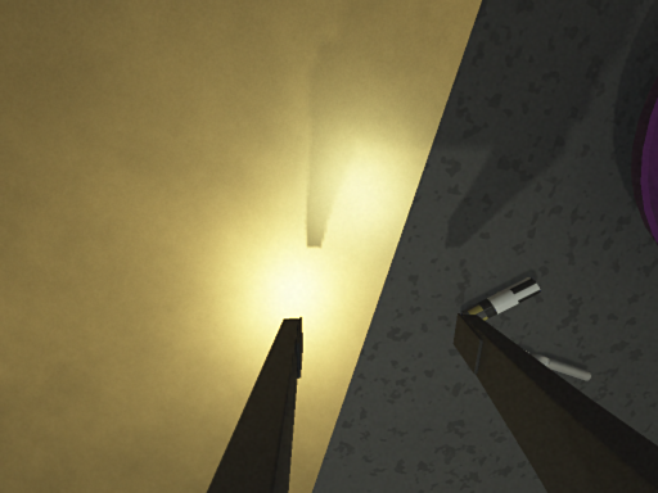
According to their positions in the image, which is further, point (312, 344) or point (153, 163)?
point (312, 344)

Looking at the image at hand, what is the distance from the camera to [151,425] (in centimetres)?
20.7

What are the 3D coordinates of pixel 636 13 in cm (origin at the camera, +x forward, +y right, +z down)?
(14.3, 14.6, -11.0)

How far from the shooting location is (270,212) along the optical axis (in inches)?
6.56

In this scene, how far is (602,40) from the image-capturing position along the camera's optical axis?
0.146 meters

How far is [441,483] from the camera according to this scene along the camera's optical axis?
229mm

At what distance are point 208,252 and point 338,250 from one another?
0.074 meters

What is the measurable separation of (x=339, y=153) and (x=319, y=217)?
0.036 m

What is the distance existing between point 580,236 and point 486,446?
160 millimetres

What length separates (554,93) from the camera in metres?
0.152

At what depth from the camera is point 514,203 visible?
168 millimetres

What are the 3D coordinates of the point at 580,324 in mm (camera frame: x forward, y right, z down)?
(191, 159, 49)

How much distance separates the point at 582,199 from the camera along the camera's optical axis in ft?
0.551

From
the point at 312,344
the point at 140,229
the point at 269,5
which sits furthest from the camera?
the point at 312,344

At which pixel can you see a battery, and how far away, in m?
(504, 299), 0.174 m

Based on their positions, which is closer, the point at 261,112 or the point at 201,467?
the point at 261,112

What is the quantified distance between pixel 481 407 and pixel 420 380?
0.050m

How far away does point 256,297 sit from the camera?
18.1cm
